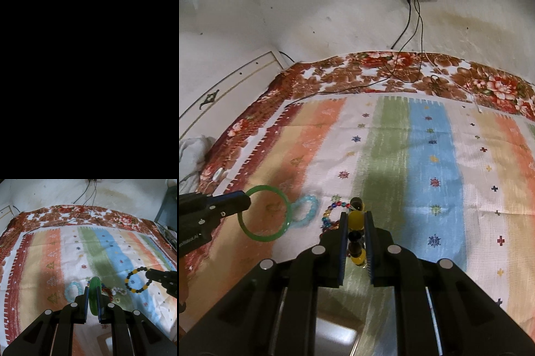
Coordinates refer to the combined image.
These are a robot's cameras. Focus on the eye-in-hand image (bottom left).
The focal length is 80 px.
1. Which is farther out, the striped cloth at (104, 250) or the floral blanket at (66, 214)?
floral blanket
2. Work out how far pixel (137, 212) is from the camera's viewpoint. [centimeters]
86.7
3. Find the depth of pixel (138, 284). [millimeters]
325
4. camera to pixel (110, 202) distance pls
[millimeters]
758
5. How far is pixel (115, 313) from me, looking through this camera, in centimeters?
6.3
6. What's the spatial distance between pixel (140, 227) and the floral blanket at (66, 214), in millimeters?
860
